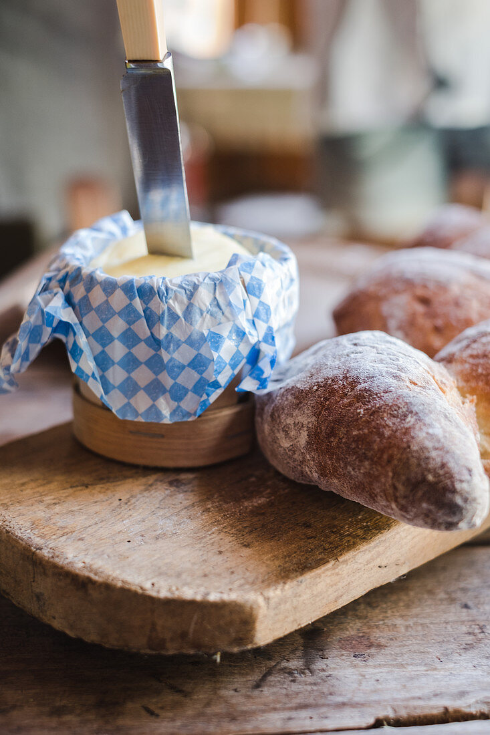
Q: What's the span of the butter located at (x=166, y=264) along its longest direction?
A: Somewhere around 9.0 cm.
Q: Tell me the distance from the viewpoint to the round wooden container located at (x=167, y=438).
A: Looks like 53.1 cm.
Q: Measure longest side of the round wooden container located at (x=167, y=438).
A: Probably 10.3 cm.
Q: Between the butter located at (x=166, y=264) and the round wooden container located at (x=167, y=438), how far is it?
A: Looks like 9.7 cm.
